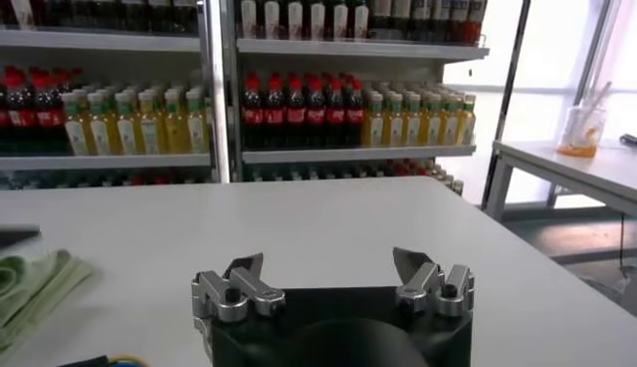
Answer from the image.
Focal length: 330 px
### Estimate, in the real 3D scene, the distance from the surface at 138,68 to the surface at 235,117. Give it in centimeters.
56.4 centimeters.

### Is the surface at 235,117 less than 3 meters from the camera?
Yes.

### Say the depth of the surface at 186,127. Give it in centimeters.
109.3 centimeters.

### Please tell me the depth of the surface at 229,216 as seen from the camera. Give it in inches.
20.9 inches.

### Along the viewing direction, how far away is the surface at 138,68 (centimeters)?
128.1 centimeters.

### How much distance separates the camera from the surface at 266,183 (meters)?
0.669 meters.

